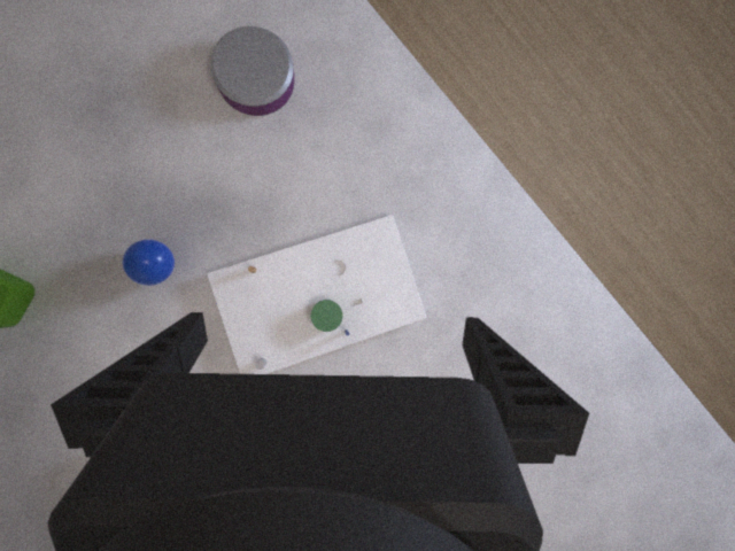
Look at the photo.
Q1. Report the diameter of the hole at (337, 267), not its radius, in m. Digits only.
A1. 0.018

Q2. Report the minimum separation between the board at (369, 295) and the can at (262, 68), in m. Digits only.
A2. 0.149

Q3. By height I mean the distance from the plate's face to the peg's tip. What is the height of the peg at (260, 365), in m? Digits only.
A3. 0.018

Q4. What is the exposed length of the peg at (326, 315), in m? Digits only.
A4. 0.019

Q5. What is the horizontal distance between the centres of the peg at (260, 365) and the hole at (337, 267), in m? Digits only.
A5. 0.128

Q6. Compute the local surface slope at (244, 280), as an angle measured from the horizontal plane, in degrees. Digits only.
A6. 0

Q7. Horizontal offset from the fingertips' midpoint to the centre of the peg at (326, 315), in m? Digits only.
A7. 0.012

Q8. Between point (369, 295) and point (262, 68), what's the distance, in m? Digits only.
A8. 0.264

